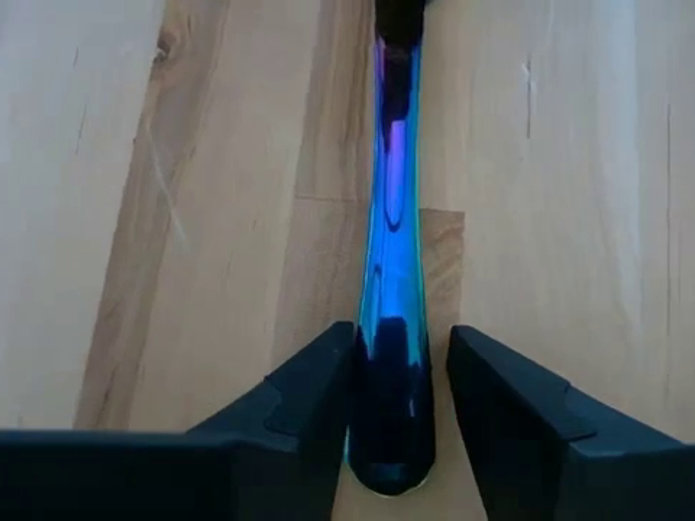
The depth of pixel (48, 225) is 11.8 cm.
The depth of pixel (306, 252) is 11.5 cm.
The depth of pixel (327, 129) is 12.2 cm.
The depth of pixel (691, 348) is 10.7 cm.
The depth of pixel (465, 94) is 12.3 cm.
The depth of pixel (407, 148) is 11.3 cm.
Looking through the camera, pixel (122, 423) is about 10.7 cm away.
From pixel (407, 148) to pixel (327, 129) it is 2.2 cm.
